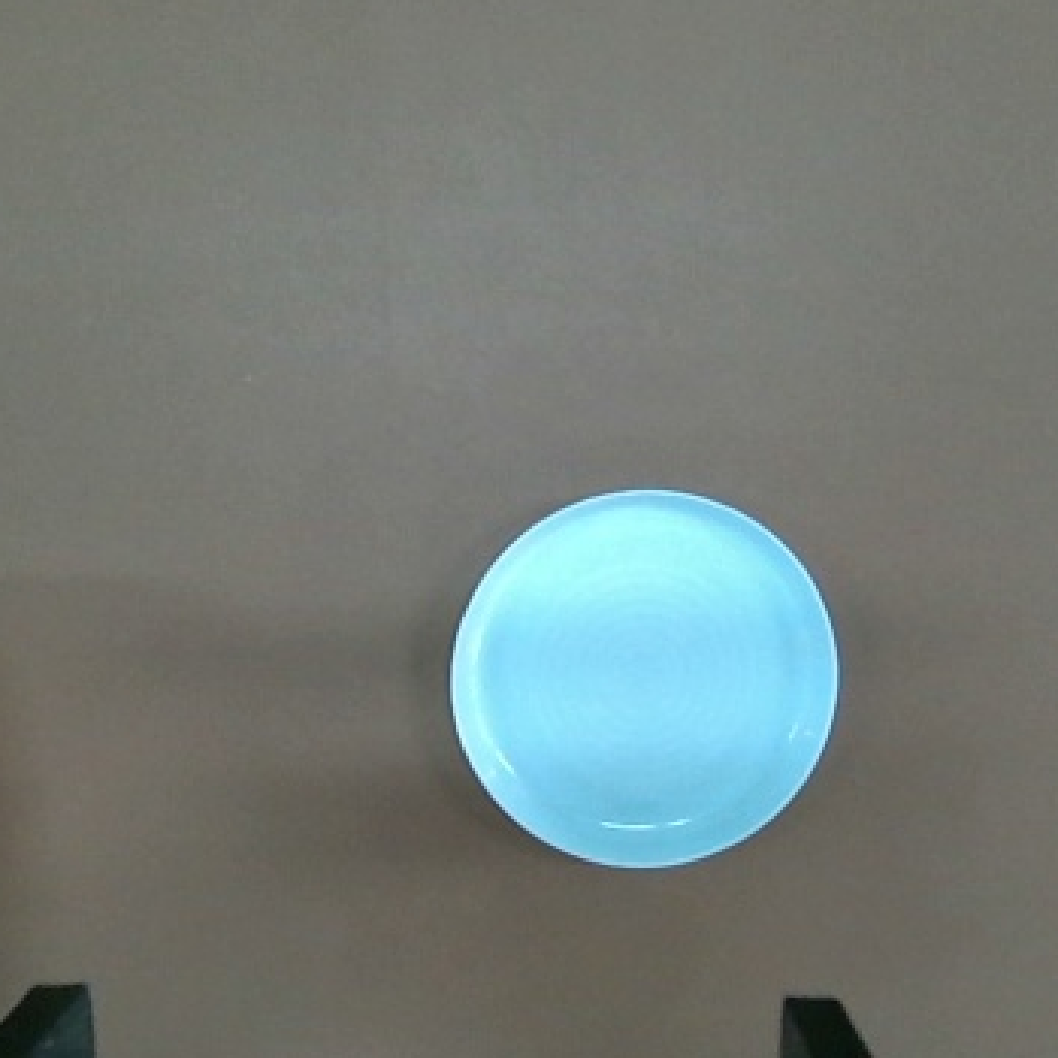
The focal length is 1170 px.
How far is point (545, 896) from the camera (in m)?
0.592
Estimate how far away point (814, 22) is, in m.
0.532
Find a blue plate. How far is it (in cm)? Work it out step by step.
Pixel: (648, 654)
Endpoints: (509, 814), (778, 545)
Size in the image = √((778 − 509)² + (814 − 545)²) = 380 px
Real size ≈ 18.3 cm
Distance = focal length × real size ÷ size in the image = 1170 × 18.3 ÷ 380 = 56.3 cm
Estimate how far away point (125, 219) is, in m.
0.541
